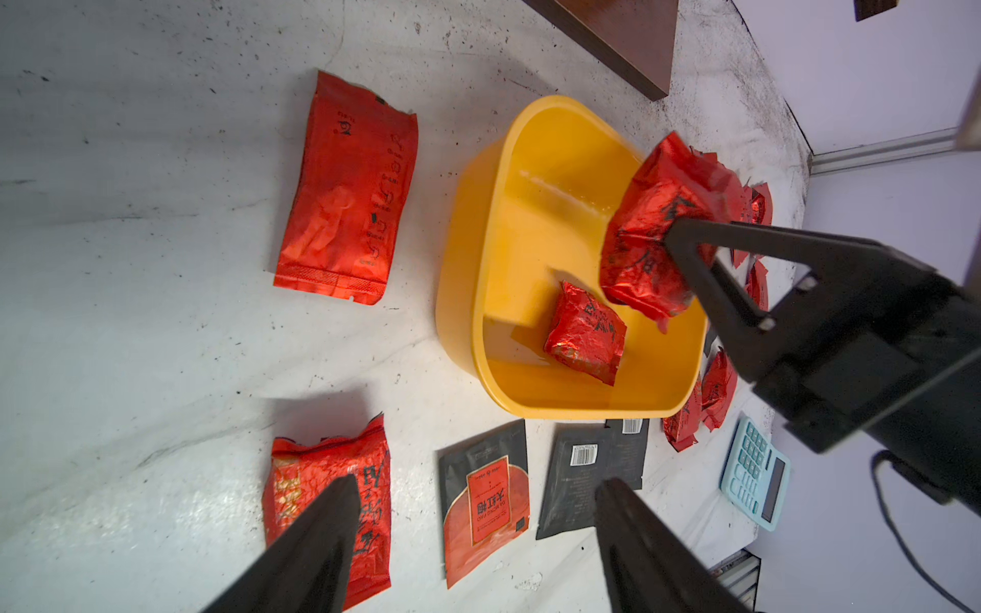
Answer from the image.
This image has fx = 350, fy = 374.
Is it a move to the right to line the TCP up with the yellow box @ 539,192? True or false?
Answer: true
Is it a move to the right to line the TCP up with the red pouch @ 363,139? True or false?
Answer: false
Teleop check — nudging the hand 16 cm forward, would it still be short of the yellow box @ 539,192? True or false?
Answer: true
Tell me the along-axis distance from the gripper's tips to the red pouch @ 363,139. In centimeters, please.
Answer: ~12.6 cm
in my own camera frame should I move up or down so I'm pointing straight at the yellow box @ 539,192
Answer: up
